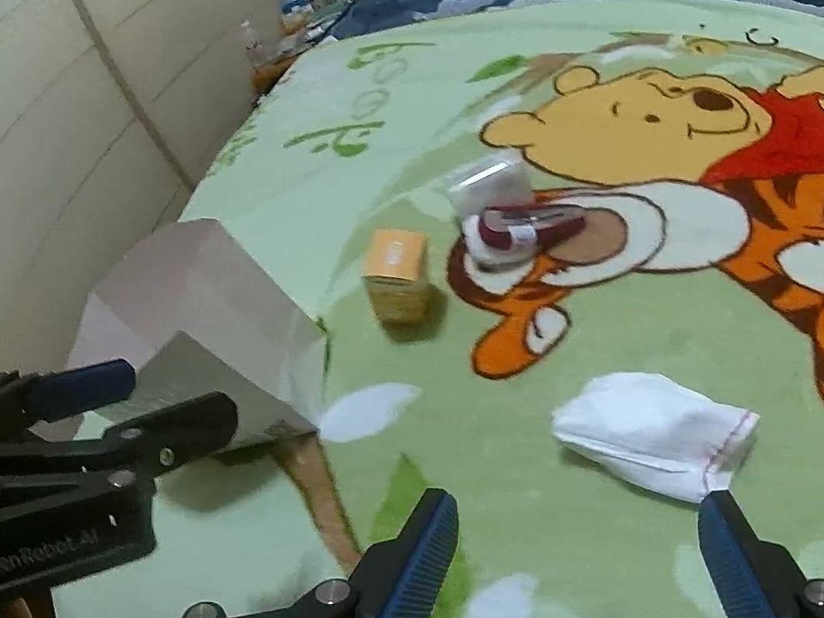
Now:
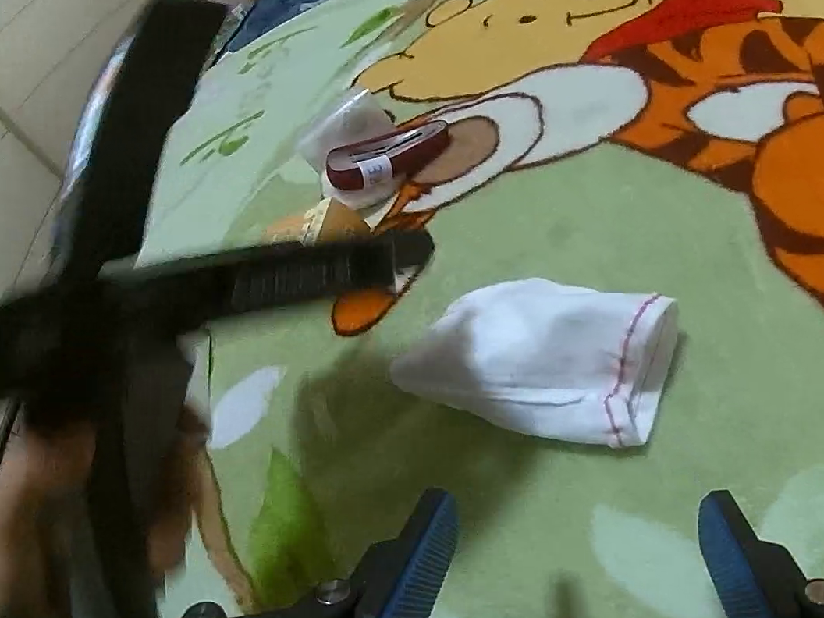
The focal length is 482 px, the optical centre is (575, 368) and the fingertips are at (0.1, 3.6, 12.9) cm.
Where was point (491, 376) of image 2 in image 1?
[628, 444]
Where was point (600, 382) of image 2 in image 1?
[699, 461]
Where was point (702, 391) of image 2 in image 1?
[760, 475]
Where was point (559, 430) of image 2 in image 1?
[667, 488]
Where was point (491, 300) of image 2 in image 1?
[630, 385]
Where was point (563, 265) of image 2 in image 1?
[678, 367]
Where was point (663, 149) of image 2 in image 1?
[756, 285]
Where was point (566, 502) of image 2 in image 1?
[661, 539]
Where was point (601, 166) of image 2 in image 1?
[709, 288]
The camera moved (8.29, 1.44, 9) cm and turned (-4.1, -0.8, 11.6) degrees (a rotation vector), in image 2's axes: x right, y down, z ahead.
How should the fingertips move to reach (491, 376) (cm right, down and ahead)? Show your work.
In image 1: (628, 444)
Lens distortion: small
With the camera's turn undone = (628, 444) rotated by (4.1, 0.8, -11.6) degrees = (645, 397)
Parallax in x = 645 - 491 = 154 px
Pixels from centre = 645 - 575 = 70 px
Depth = (focal length × move right - pixels from centre × move ahead) / parallax = (482 × 8.29 - 70 × 9) / 154 = (3995.78 - 630) / 154 = 3365.78 / 154 = 21.9 cm
Right of the camera = (x - centre x) × depth / focal length = (491 - 575) × 21.9 / 482 = -3.8 cm
Down from the camera = (y - centre y) × depth / focal length = (376 - 368) × 21.9 / 482 = 0.4 cm
From the fingertips = (right, down, depth) - fingertips = (-3.8, 0.4, 21.9) - (0.1, 3.6, 12.9) = (-3.9, -3.2, 9.0) cm
Would closing now pinch that exact spot? no
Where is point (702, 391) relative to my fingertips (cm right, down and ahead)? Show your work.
In image 1: (760, 475)
Lens distortion: too large to triangulate
Depth by eye ≈ 22.2 cm
Right of the camera ≈ 6.0 cm
Down from the camera ≈ 1.1 cm
From the fingertips = (right, down, depth) - fingertips = (6.0, 1.1, 22.2) - (0.1, 3.6, 12.9) = (5.9, -2.5, 9.3) cm
Would closing now pinch that exact spot? no
